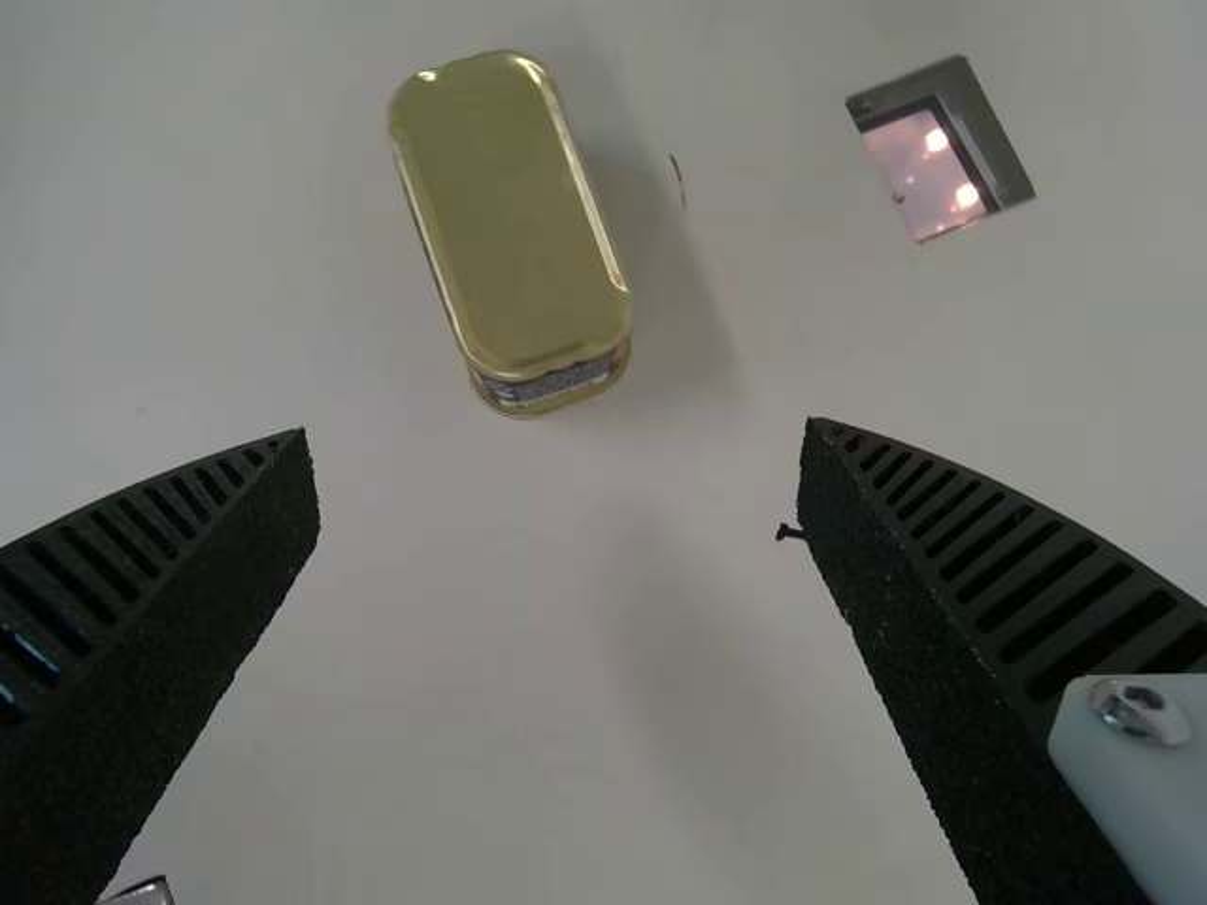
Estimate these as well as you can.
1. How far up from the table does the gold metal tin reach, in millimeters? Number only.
50
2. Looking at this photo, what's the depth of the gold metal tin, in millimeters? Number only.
208
